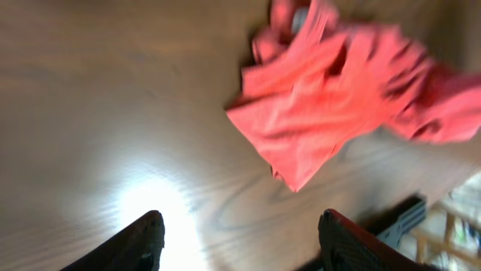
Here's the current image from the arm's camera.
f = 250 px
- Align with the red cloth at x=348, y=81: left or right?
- right
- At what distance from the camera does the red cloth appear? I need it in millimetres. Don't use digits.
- three hundred thirty-nine millimetres
